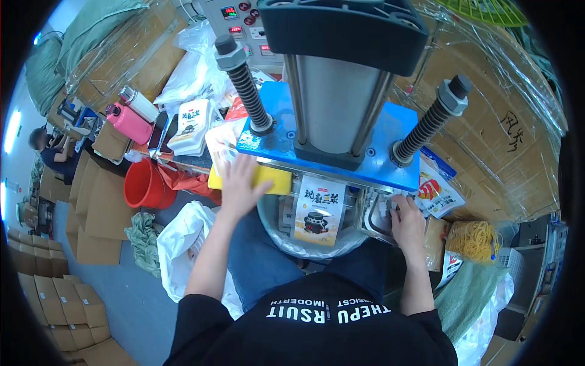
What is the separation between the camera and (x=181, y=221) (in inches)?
27.32

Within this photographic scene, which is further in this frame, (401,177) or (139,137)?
(139,137)

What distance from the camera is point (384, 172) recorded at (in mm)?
197

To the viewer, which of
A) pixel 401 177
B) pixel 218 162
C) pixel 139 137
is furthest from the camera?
pixel 139 137

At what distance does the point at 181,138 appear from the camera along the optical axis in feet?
1.49

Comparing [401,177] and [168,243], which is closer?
[401,177]

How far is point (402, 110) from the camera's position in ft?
0.69

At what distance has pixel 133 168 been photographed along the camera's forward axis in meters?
0.98

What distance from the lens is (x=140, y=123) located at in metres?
0.52

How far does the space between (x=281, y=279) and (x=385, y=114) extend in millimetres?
443

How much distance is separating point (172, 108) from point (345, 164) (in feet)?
2.21

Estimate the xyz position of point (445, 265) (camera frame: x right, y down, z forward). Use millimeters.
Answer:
(376, 205, 290)

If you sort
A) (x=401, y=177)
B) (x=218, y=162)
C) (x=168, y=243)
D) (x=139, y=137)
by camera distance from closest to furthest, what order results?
(x=401, y=177) < (x=218, y=162) < (x=139, y=137) < (x=168, y=243)

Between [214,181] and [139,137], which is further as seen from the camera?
[139,137]

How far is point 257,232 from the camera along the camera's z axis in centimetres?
49.4

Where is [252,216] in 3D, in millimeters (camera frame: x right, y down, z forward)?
(-103, 108, 533)

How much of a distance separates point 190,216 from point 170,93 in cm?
50.2

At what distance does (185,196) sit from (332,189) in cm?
130.7

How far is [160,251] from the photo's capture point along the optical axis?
61.2 centimetres

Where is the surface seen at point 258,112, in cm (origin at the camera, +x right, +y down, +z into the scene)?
(-3.4, -7.8, 20.6)

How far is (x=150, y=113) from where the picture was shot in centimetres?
55.4

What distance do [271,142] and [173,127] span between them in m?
0.58

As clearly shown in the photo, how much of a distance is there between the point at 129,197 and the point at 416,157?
1451mm
